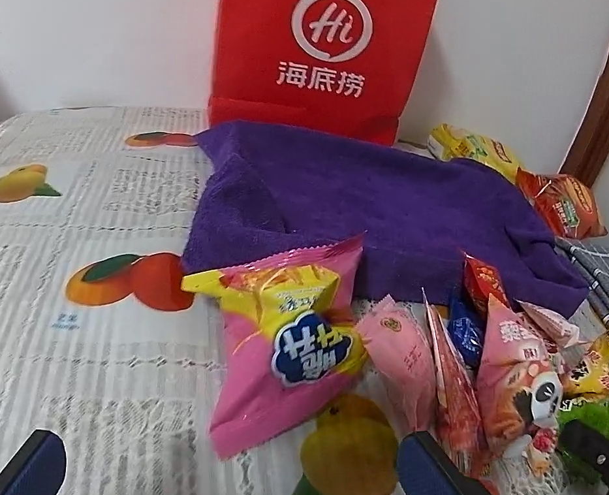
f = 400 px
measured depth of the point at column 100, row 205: 29 centimeters.
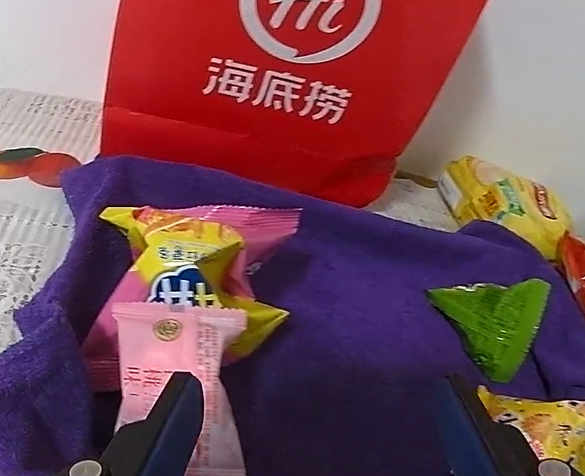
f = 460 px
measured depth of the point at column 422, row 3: 25 centimeters.
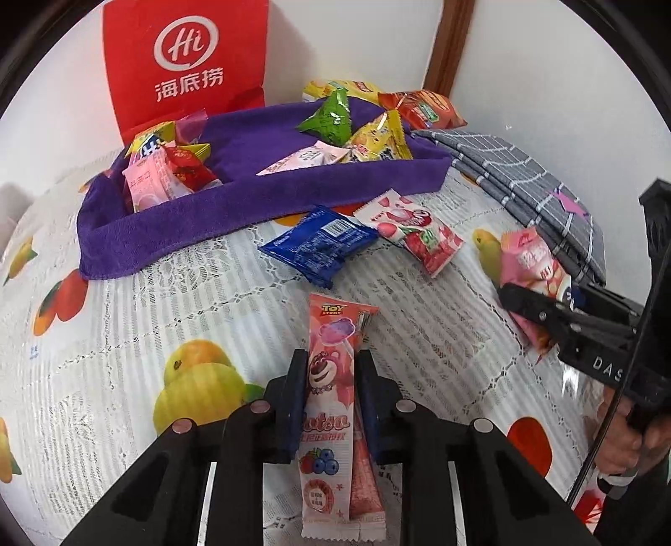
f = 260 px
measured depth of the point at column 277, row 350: 13 centimeters.
